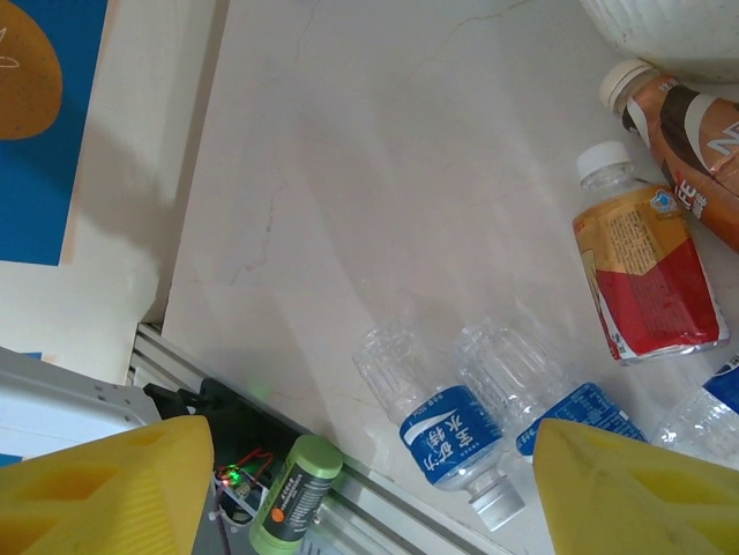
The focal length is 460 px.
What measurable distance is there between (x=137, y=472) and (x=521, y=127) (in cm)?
35.9

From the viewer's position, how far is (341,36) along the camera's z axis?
1.629 feet

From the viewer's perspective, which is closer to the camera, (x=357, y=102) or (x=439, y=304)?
(x=439, y=304)

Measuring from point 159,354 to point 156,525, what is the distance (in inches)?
26.21

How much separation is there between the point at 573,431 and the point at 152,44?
76.2 cm

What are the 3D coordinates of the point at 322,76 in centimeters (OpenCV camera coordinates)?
(-5.0, -22.6, 50.9)

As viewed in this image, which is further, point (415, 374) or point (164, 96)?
point (164, 96)

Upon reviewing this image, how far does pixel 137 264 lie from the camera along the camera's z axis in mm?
702

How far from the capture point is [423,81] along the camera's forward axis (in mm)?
420

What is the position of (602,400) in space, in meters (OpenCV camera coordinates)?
(0.139, 0.073, 0.266)

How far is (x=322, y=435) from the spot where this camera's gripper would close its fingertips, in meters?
0.384

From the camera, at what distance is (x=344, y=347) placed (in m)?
0.447

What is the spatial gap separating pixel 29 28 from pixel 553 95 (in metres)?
0.609

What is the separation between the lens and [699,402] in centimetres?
26.7

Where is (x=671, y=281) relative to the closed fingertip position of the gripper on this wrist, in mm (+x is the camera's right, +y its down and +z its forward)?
(158, -32, 142)

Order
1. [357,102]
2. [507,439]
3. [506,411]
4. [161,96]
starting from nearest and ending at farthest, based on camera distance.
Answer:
[506,411] → [507,439] → [357,102] → [161,96]

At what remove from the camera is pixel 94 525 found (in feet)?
0.186

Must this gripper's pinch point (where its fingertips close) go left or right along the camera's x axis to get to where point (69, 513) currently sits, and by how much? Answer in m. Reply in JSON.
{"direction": "left", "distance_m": 0.040}

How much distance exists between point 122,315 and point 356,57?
521 millimetres

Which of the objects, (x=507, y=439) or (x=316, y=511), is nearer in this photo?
(x=507, y=439)

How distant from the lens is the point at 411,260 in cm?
40.8

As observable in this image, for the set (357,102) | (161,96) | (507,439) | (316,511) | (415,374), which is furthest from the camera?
(161,96)

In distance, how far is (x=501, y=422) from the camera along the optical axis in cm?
31.5

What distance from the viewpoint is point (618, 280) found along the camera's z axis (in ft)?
0.822

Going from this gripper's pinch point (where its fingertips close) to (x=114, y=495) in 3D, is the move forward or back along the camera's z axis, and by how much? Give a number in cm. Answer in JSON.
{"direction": "back", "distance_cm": 3.2}

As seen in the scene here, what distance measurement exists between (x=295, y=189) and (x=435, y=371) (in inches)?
10.46

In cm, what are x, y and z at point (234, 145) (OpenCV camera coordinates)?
(-17.7, -17.7, 60.6)
